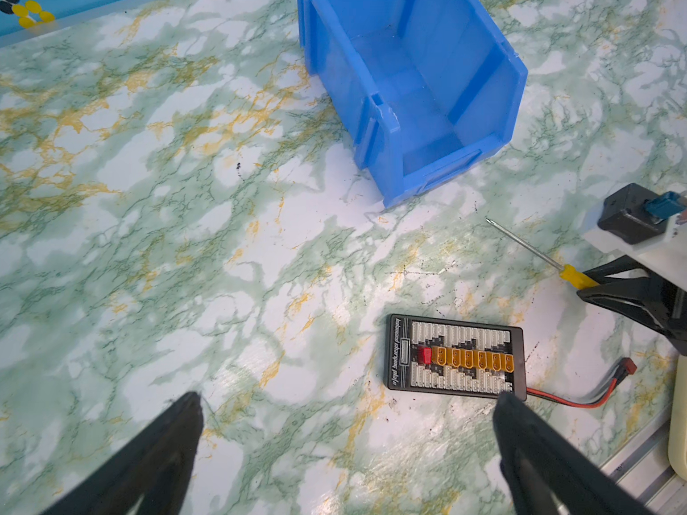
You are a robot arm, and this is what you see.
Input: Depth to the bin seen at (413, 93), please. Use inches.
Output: Maybe 14.8 inches.
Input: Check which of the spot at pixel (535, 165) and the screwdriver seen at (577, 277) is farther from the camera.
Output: The spot at pixel (535, 165) is further away.
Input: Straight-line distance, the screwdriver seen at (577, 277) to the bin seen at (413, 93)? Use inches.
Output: Estimated: 10.9 inches.
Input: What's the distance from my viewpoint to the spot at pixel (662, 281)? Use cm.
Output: That's 25.1 centimeters.
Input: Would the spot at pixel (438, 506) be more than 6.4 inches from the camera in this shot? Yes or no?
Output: Yes.
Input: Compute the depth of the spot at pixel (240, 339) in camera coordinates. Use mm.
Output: I'd say 308 millimeters.
